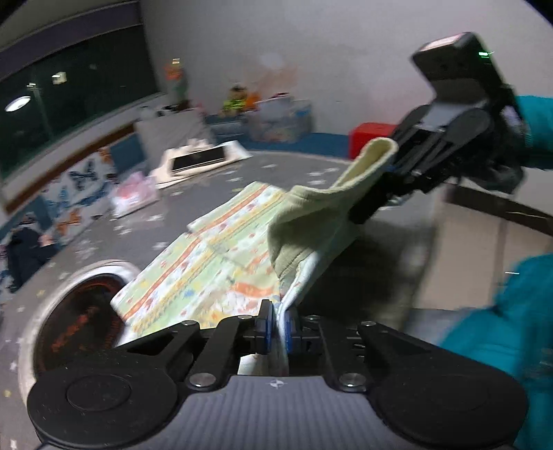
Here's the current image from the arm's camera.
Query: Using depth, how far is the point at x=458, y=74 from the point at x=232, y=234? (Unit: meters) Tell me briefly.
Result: Taking depth into account, the point at x=458, y=74 and the point at x=232, y=234 are 0.342 meters apart.
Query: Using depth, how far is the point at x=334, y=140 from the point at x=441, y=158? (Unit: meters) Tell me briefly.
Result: Taking depth into account, the point at x=334, y=140 and the point at x=441, y=158 are 1.534 meters apart.
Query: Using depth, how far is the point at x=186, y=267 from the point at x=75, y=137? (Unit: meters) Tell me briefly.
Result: Taking depth into account, the point at x=186, y=267 and the point at x=75, y=137 are 2.483 meters apart.
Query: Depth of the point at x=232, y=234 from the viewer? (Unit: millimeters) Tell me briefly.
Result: From where the picture was taken, the point at x=232, y=234 is about 368 millimeters away.
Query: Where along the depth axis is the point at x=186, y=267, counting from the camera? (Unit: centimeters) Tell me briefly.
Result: The point at x=186, y=267 lies at roughly 32.9 centimeters from the camera.
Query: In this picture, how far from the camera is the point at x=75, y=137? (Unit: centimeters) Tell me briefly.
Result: The camera sees the point at x=75, y=137 at a depth of 170.3 centimeters.
